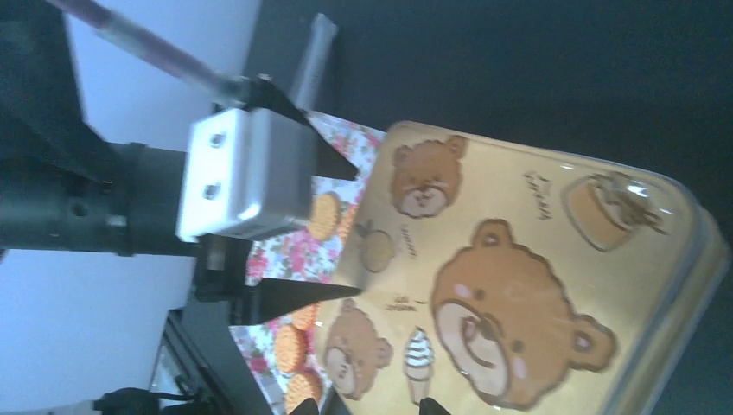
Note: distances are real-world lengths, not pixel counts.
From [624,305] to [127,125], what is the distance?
734mm

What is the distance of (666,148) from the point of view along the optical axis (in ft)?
0.613

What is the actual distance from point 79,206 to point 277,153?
9.4 cm

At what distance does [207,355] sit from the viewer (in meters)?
0.547

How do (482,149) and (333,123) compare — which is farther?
(333,123)

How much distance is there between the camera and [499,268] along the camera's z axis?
18.0 centimetres

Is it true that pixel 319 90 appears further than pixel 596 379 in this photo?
Yes

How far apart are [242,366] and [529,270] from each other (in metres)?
0.406

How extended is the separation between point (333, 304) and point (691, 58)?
0.823 ft

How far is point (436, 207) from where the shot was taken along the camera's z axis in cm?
21.8

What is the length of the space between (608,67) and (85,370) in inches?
33.61

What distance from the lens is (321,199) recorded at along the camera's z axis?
0.390 meters

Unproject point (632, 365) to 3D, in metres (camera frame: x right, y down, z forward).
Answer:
(0.097, 0.056, 0.132)

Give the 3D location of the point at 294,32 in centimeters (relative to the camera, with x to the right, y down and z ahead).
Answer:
(-9.7, -25.1, 53.0)

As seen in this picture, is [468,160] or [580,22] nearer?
[468,160]

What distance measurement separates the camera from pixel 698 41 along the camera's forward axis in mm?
185

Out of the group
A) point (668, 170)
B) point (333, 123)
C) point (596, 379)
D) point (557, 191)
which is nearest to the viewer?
point (596, 379)

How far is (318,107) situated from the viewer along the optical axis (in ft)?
1.447

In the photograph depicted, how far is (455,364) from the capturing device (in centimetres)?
18.6

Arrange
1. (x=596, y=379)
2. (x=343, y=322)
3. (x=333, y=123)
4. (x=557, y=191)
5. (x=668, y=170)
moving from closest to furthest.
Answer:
(x=596, y=379) → (x=557, y=191) → (x=668, y=170) → (x=343, y=322) → (x=333, y=123)

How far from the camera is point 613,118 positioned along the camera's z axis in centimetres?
20.8

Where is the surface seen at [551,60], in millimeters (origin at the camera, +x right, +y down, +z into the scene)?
(122, -95, 240)

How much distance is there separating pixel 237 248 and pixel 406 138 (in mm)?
132
